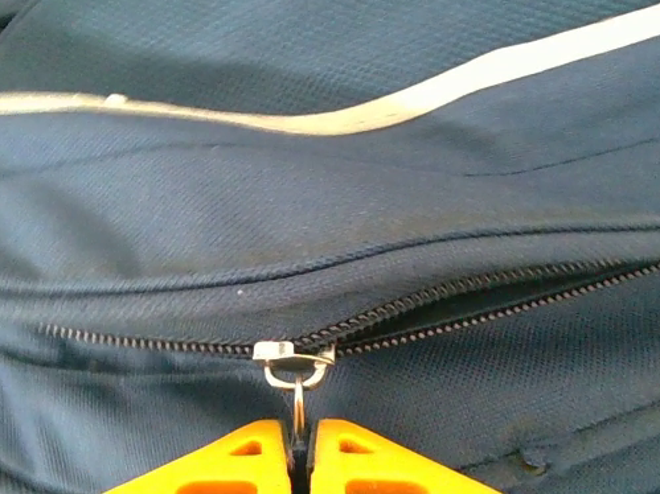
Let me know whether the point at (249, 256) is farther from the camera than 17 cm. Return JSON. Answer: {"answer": false}
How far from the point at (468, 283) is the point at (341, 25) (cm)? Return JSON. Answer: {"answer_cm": 7.0}
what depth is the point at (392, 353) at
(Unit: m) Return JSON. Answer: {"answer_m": 0.106}
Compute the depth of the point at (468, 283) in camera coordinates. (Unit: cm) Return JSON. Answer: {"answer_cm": 9.6}
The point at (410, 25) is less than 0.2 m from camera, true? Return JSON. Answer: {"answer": true}
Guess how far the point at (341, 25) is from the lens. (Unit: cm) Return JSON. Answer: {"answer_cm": 12.5}
